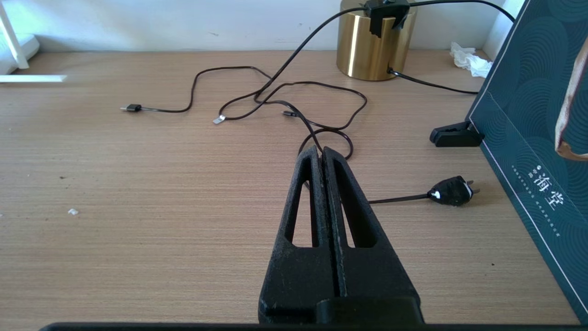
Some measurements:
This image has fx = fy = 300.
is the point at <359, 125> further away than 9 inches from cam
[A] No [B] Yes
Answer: [B] Yes
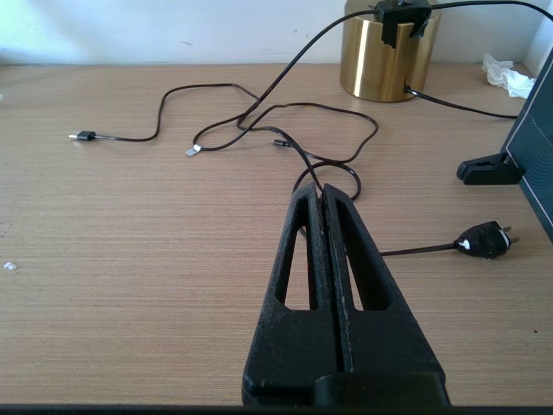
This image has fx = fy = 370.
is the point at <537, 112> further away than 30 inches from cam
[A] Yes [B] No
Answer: [B] No
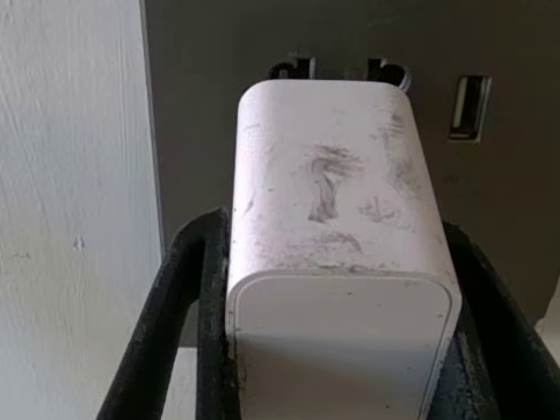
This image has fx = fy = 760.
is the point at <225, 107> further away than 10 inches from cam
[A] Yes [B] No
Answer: [B] No
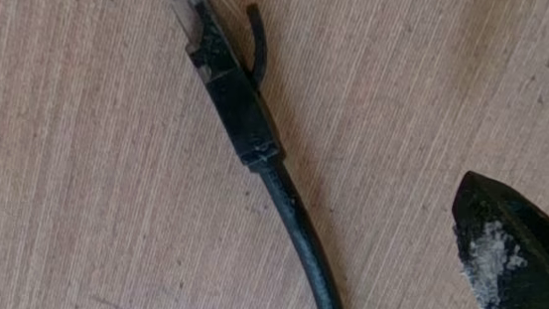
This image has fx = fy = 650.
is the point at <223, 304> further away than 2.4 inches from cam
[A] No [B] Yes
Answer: [B] Yes
